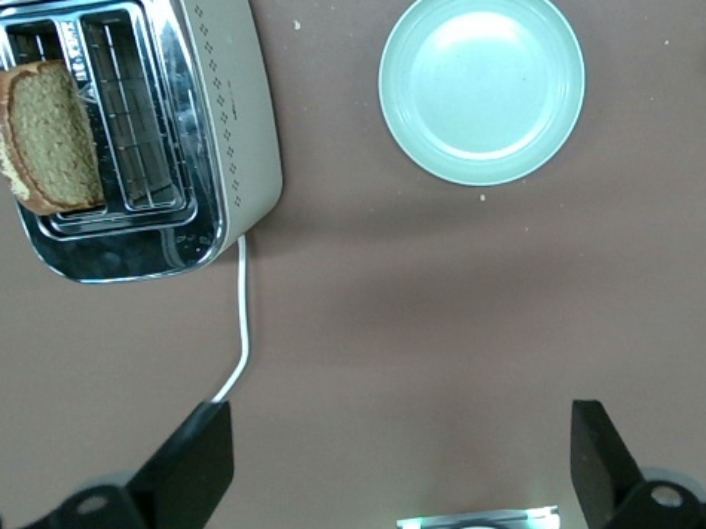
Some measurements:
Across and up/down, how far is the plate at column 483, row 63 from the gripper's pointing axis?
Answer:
right by 52 millimeters, up by 156 millimeters
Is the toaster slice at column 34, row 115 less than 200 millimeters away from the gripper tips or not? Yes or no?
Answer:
no
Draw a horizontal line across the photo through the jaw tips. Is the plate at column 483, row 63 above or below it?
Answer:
above
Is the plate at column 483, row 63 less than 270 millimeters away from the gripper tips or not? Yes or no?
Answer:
no
